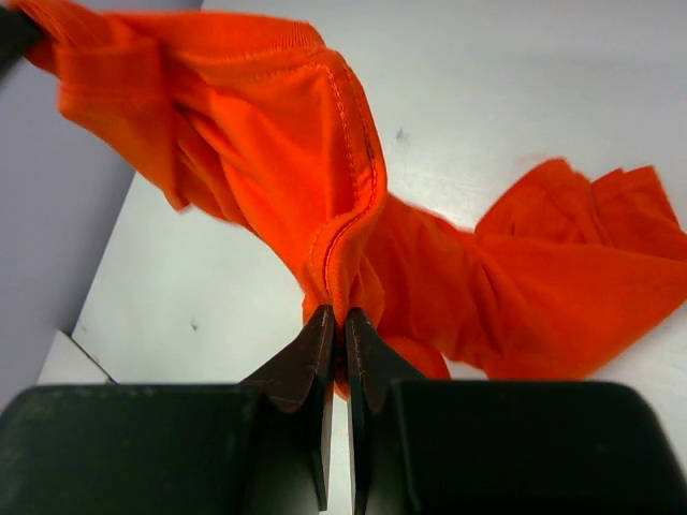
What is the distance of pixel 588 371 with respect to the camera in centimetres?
29.7

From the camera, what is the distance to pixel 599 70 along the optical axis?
36.2 centimetres

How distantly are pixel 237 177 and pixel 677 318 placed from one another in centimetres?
31.6

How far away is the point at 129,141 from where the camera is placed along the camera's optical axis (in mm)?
186

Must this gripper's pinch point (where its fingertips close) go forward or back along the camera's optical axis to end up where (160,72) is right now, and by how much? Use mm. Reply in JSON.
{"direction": "forward", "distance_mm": 31}

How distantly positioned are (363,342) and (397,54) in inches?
18.01

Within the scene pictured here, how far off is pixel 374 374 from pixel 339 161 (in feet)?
0.295

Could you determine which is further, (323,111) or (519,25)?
(519,25)

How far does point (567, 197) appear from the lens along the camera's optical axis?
33.9 cm

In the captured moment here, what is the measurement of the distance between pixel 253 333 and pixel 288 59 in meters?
0.391

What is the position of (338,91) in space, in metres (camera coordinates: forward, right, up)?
(0.149, 0.000, 0.058)

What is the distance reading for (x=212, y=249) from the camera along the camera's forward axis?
57.4 cm

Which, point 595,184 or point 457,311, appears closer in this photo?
point 457,311

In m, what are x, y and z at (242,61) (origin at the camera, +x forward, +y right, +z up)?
(0.165, -0.038, 0.076)

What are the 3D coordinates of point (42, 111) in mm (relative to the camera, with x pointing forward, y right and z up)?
(623, -444, 216)

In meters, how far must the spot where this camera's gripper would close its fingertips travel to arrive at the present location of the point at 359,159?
0.056

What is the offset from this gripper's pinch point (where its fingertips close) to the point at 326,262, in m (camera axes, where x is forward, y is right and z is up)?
(-0.015, -0.004, 0.019)

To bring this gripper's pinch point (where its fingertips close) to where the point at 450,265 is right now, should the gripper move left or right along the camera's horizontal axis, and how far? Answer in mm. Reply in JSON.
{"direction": "right", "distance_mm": 78}

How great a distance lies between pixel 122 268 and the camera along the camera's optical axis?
2.219 feet

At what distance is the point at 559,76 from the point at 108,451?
17.55 inches

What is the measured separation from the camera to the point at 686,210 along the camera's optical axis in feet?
1.012

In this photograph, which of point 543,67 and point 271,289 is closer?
point 543,67

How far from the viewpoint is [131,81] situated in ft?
0.577

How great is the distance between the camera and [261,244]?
0.527 meters

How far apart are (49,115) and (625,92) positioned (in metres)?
0.738

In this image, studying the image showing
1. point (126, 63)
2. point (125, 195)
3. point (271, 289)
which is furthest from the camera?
point (125, 195)

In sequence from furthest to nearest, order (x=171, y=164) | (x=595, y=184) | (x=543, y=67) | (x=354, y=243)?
(x=543, y=67), (x=595, y=184), (x=171, y=164), (x=354, y=243)
